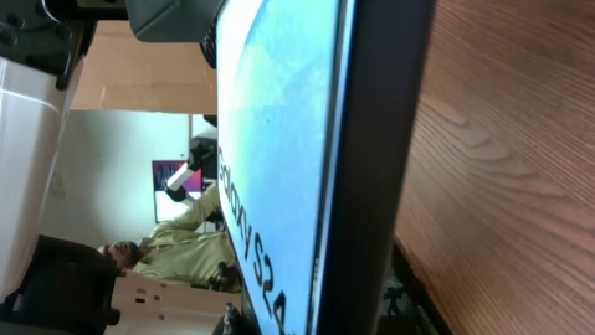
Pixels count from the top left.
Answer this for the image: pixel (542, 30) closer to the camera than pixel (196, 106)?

yes

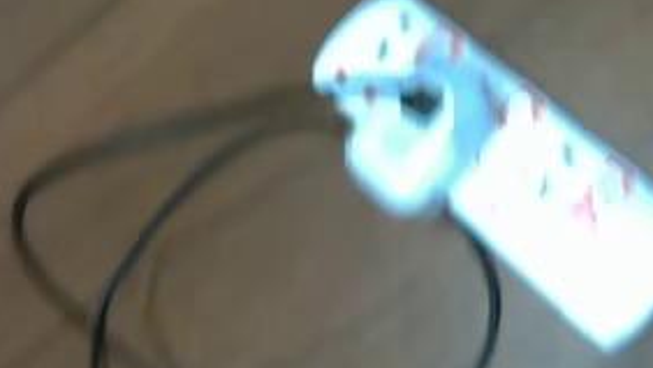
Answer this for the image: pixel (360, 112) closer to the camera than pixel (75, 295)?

yes

